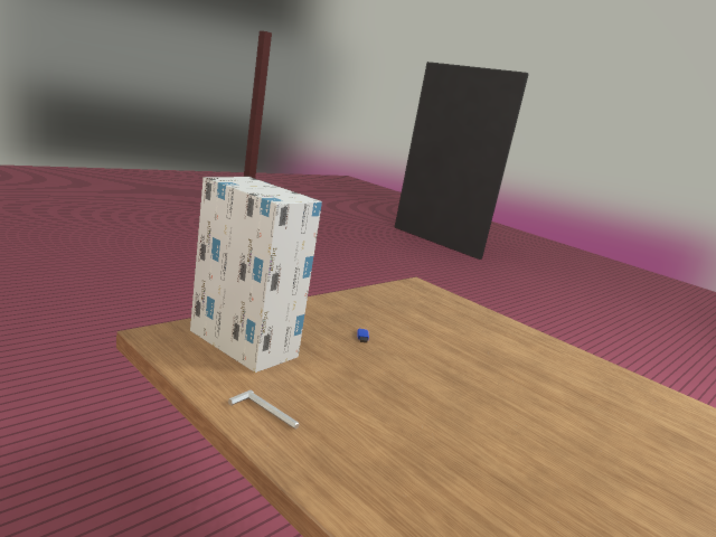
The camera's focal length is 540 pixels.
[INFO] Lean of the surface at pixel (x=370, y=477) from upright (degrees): 90 degrees
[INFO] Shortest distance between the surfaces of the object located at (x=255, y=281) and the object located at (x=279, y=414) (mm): 55 mm
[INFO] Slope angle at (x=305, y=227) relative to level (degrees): 90 degrees
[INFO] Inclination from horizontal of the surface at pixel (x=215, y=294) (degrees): 90 degrees
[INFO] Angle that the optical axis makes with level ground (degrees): 17 degrees
